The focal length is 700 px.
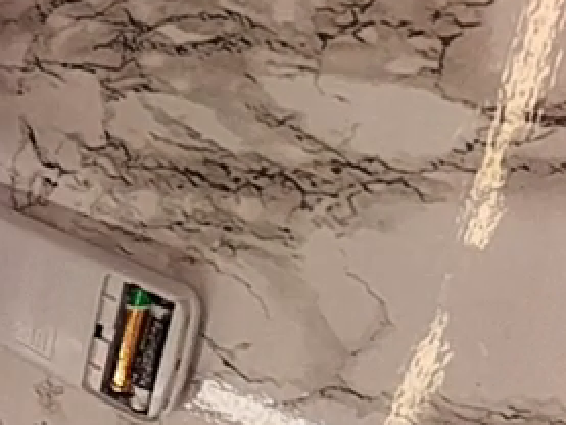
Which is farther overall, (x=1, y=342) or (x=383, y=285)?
(x=1, y=342)

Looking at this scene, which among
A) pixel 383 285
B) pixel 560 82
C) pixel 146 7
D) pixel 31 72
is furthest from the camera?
pixel 31 72

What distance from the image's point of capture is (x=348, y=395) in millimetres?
239

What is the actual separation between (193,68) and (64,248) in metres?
0.083

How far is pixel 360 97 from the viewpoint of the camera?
0.230 metres

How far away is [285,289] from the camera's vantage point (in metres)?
0.244

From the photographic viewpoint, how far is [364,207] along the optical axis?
0.762ft

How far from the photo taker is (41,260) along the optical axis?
10.14 inches

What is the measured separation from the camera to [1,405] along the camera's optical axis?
0.964 ft

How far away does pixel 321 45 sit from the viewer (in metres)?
0.234

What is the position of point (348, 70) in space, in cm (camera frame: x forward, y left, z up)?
(23.1, -2.2, 4.7)

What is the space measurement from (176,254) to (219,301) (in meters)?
0.024

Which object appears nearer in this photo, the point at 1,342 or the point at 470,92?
the point at 470,92

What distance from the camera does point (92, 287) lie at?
251 mm

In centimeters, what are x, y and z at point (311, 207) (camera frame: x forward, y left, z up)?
(23.9, -1.0, 0.2)

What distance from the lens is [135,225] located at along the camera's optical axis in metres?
0.262

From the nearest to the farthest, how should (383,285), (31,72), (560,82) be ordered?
(560,82), (383,285), (31,72)

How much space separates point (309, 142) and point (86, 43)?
100 mm

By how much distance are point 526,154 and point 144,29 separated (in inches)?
5.72

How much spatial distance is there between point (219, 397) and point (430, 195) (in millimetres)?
107

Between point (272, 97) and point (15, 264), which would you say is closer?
point (272, 97)

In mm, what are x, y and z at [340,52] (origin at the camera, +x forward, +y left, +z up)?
(231, -19, 54)
